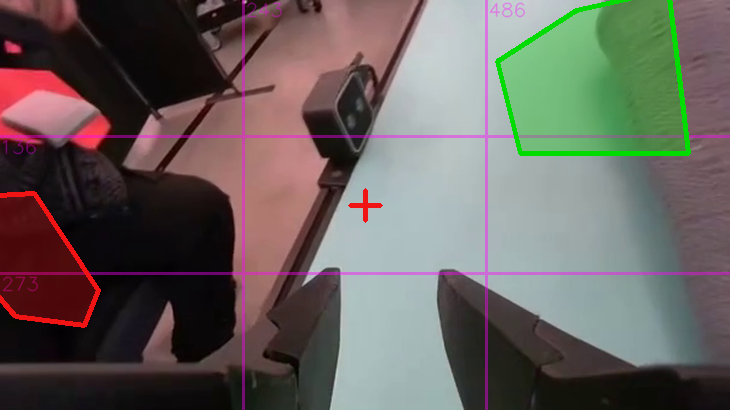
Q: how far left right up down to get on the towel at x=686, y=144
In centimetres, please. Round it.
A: 14 right, 3 up
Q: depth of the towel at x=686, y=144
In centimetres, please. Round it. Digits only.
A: 18
